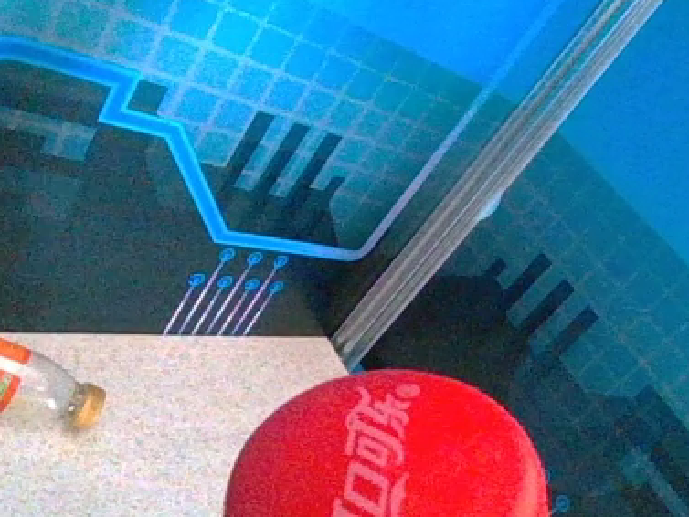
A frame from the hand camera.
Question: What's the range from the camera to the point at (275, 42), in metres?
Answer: 0.613 metres

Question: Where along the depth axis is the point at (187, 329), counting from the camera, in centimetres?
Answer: 82.8 centimetres

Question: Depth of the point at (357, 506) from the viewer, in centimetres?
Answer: 6.4 centimetres

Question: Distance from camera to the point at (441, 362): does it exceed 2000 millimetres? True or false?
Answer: false

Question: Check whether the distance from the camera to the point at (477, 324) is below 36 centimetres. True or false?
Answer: false

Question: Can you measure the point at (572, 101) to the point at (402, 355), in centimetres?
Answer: 38.6 centimetres

